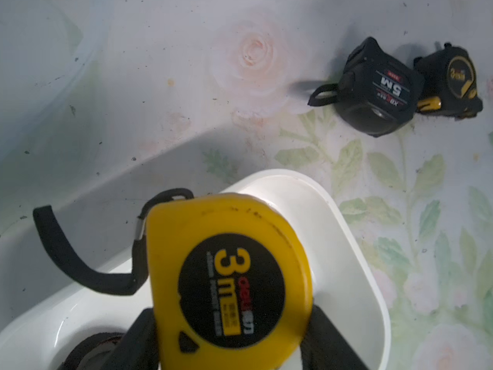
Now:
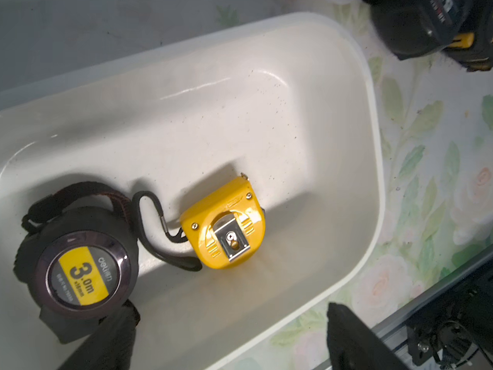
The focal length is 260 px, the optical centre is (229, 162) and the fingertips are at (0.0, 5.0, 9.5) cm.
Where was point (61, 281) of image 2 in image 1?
out of view
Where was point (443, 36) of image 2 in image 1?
[401, 117]
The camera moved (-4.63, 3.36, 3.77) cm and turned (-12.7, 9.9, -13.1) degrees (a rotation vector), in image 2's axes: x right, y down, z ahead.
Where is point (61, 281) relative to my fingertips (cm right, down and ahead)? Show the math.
Match in image 1: out of view, so can't triangulate
Depth ≈ 14.0 cm
Right of the camera ≈ -9.1 cm
Down from the camera ≈ 5.9 cm
Offset = (right, down, depth) - fingertips = (-9.1, 5.9, 14.0) - (0.0, 5.0, 9.5) = (-9.1, 0.9, 4.5) cm
Between the fingers? no
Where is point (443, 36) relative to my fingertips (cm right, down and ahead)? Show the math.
Match in image 1: (401, 117)
Lens distortion: small
Without the rotation = (401, 117) rotated by (12.7, -9.9, 13.1) degrees = (360, 97)
Disparity in x = 360 - 443 = -83 px
Pixels from centre = 360 - 229 = 131 px
Depth = (focal length · move right - pixels from centre · move ahead) / disparity = (260 · (-4.63) - 131 · 3.77) / (-83) = (-1203.8 - 493.87) / (-83) = -1697.67 / (-83) = 20.5 cm
Right of the camera ≈ 17.0 cm
Down from the camera ≈ -9.3 cm
Offset = (right, down, depth) - fingertips = (17.0, -9.3, 20.5) - (0.0, 5.0, 9.5) = (17.0, -14.3, 11.0) cm
Between the fingers? no
